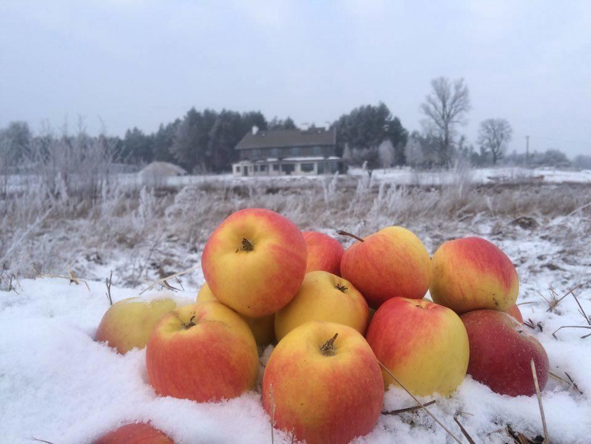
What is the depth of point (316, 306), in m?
0.335
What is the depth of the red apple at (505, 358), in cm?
32.4
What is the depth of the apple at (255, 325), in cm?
37.3
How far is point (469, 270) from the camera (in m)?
0.372
